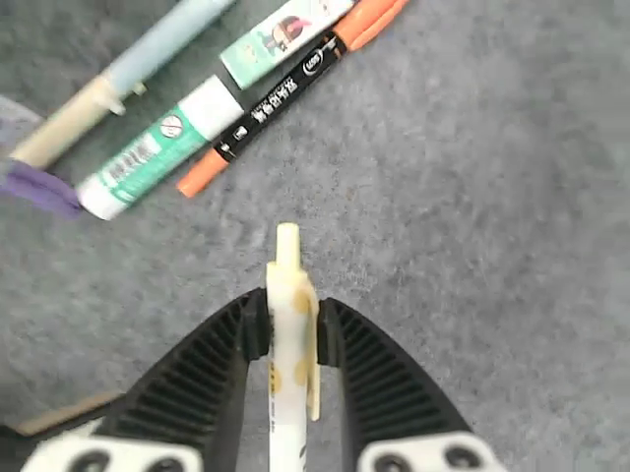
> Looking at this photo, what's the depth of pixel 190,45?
about 21.3 cm
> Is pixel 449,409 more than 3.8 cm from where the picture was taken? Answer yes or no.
yes
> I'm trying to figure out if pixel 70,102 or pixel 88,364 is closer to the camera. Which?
pixel 70,102
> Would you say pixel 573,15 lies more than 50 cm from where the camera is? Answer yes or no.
no
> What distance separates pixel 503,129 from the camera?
about 23.9 cm
